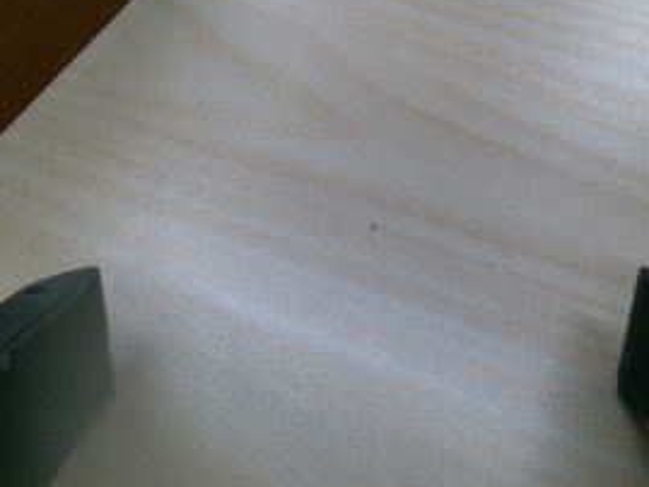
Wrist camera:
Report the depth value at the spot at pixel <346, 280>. 0.115 m
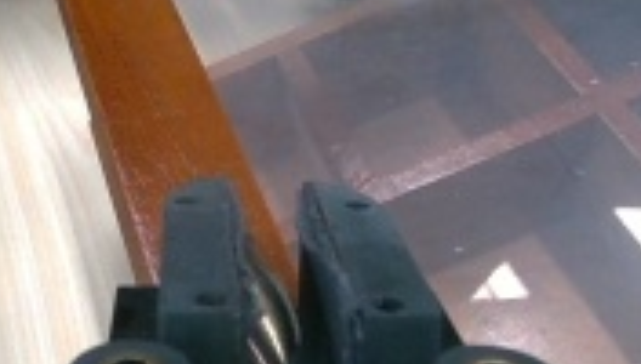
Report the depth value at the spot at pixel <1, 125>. 0.317 m
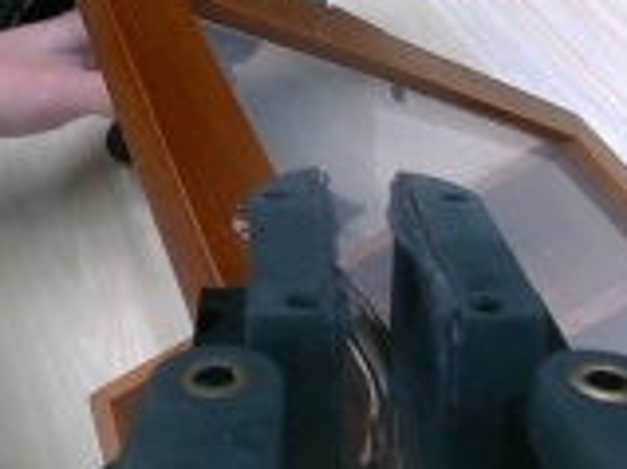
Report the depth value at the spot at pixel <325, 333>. 0.080 m
